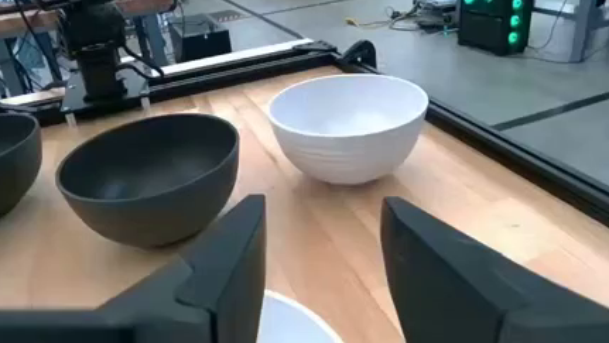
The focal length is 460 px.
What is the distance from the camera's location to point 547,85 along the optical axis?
2968 millimetres

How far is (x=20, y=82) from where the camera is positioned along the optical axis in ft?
5.774

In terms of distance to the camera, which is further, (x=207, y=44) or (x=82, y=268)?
(x=207, y=44)

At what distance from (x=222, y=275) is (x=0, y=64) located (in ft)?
6.819

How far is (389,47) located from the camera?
12.930 ft

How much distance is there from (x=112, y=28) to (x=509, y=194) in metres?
0.537

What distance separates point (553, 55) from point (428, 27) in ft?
4.155

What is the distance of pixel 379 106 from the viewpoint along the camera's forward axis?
48.3cm

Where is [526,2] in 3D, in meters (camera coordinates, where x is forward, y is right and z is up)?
(3.361, 1.646, 1.263)

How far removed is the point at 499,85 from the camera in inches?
119.59

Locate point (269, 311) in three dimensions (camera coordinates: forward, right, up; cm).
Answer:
(22.8, -1.8, -6.9)

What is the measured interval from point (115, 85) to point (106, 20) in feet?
0.321

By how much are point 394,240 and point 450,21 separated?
462.4 cm

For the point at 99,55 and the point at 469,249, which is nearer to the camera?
the point at 469,249

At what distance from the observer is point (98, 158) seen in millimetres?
397

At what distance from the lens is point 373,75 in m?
0.488

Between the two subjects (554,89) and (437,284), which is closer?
(437,284)

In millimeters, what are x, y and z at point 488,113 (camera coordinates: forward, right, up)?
(2682, 1069, 342)

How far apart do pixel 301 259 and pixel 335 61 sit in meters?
0.476

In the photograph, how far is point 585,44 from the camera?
10.628 ft

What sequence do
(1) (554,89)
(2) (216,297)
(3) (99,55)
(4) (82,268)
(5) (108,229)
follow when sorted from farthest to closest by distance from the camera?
(1) (554,89)
(3) (99,55)
(4) (82,268)
(5) (108,229)
(2) (216,297)

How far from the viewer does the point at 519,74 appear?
317.4 cm

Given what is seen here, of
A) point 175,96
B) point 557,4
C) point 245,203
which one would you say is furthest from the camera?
point 557,4
